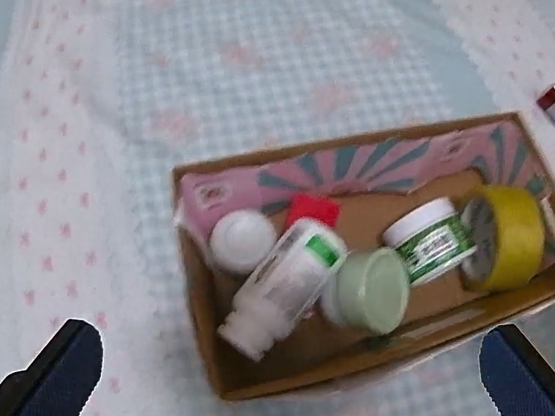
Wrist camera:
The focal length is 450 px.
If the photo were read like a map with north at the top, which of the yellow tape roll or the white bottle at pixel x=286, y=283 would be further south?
the white bottle
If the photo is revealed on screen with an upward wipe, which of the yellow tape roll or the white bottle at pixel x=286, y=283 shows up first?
the white bottle
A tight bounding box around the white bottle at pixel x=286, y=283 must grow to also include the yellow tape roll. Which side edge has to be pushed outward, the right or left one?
right
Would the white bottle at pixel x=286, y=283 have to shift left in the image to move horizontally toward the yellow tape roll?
no
